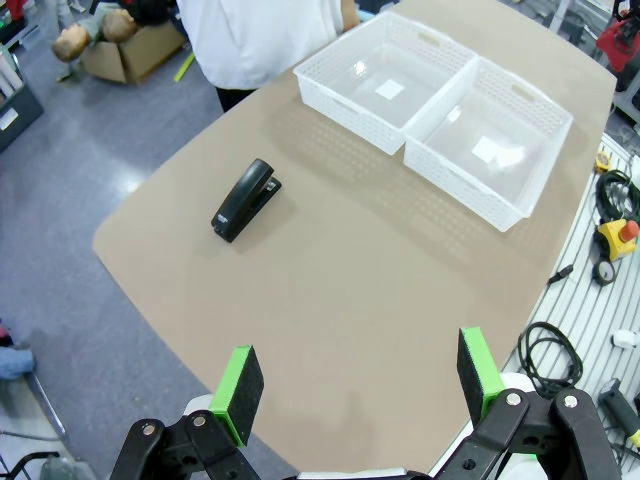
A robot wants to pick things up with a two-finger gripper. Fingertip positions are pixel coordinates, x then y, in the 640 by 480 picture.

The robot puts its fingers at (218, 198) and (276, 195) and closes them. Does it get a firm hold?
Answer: Yes

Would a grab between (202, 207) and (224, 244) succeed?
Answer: No

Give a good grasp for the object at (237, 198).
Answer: [[226, 191], [262, 212]]

